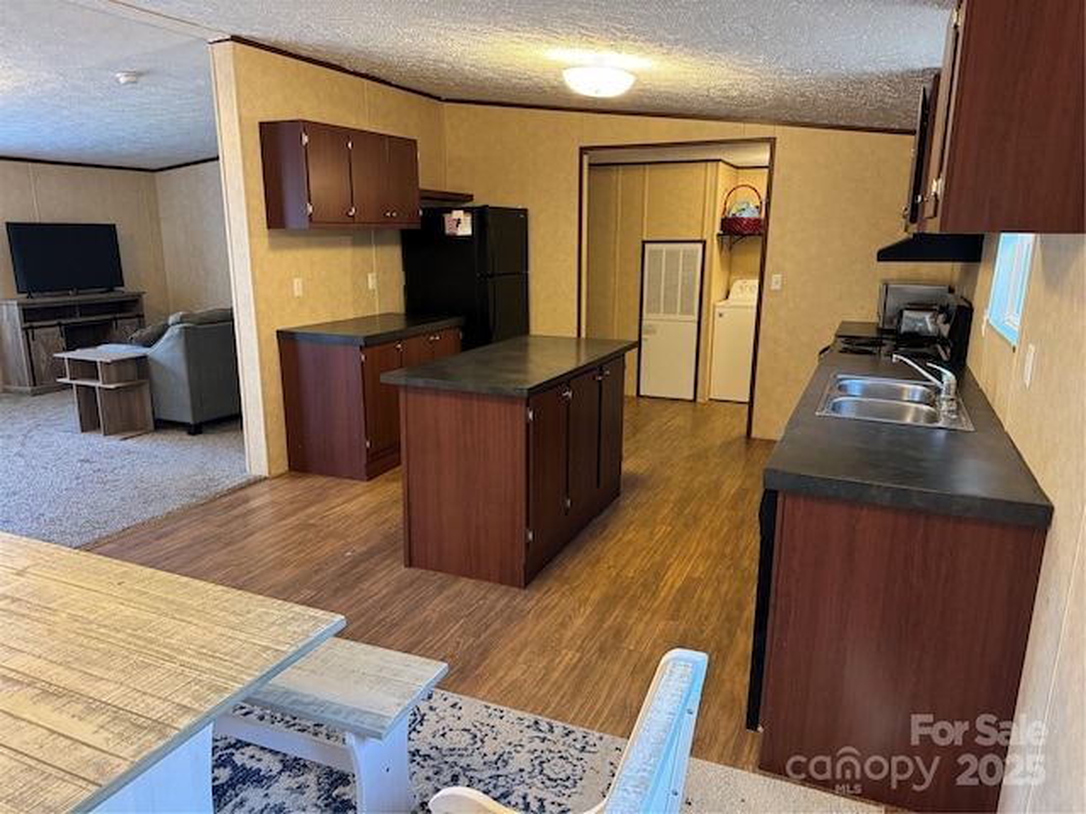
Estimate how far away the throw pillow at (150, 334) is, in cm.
566.4
